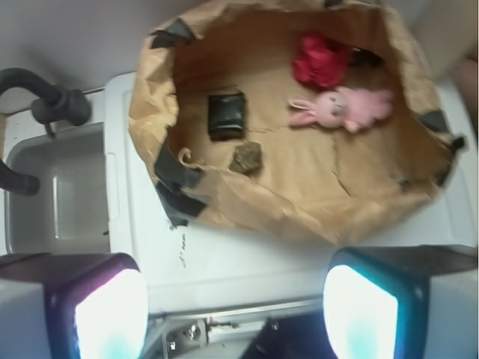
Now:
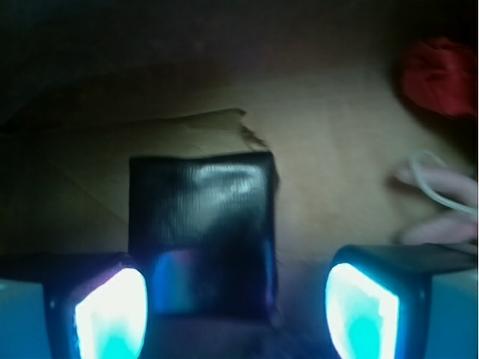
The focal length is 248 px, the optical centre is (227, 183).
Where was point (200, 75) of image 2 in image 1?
[224, 75]
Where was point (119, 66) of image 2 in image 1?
[200, 73]
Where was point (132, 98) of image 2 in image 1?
[203, 83]
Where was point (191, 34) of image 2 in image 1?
[221, 63]
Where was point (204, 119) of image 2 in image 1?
[226, 89]
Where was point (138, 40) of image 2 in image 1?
[206, 66]
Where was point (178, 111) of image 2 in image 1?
[217, 87]
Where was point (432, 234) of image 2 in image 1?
[296, 119]
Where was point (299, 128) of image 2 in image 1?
[257, 91]
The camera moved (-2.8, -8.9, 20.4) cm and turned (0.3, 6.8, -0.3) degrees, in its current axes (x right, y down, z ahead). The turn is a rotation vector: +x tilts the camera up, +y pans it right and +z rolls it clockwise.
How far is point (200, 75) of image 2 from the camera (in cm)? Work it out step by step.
Match in image 1: (224, 75)
Lens distortion: small
With the camera's turn undone = (224, 75) rotated by (-0.3, -6.8, 0.3) degrees = (195, 76)
Parallax in x = 195 - 200 = -5 px, too small to triangulate
Estimated depth ≈ 9.7 cm
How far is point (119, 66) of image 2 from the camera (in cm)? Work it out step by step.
Match in image 1: (200, 73)
Lens distortion: small
With the camera's turn undone = (200, 73) rotated by (-0.3, -6.8, 0.3) degrees = (170, 72)
Parallax in x = 170 - 119 = 51 px
Pixels from centre = 170 - 227 = -57 px
Depth = (focal length × move right - pixels from centre × move ahead) / parallax = (248 × (-2.8) - (-57) × 20.4) / 51 = (-694.4 - (-1162.8)) / 51 = 468.4 / 51 = 9.2 cm
